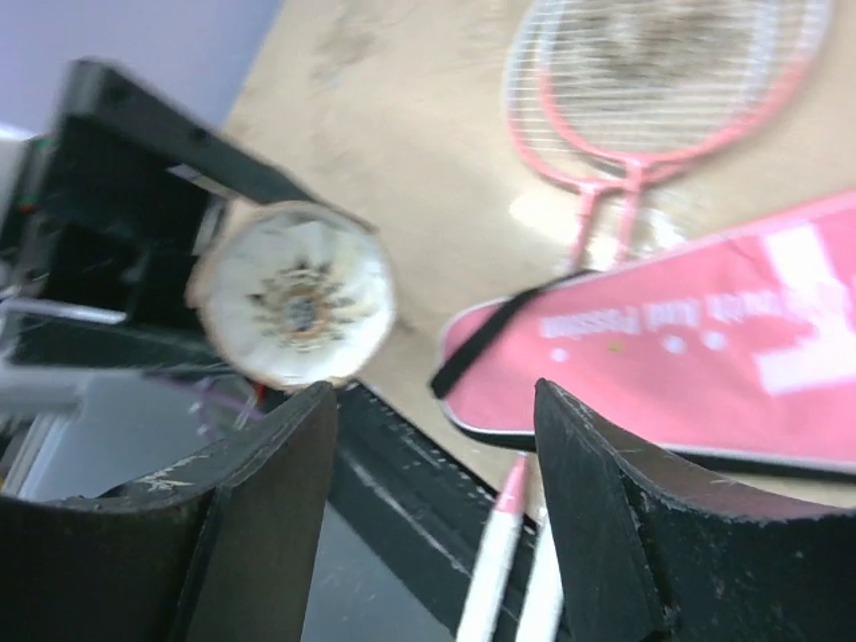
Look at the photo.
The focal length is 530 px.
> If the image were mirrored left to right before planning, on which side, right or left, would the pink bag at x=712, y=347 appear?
left
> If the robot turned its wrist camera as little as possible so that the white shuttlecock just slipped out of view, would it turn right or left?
right
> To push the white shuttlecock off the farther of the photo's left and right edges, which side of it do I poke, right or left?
left
